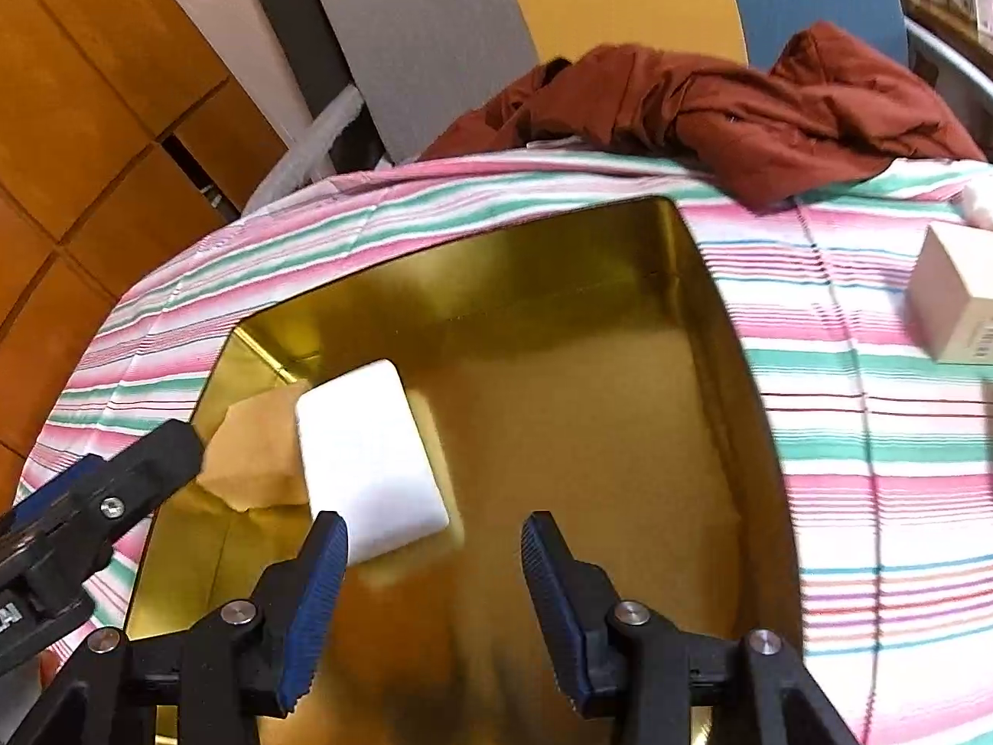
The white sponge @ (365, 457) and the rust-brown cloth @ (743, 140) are 0.286 metres apart.
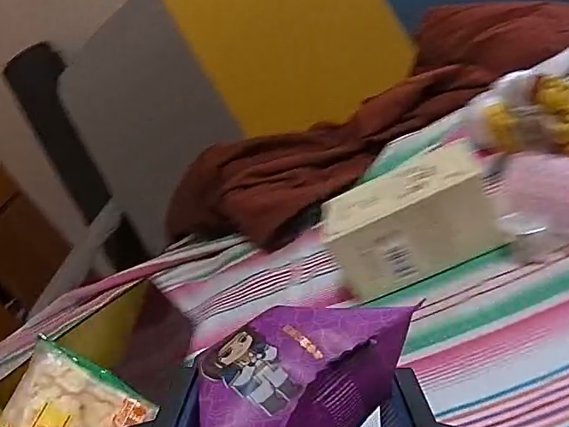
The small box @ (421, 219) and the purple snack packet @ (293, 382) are 0.203 metres apart.
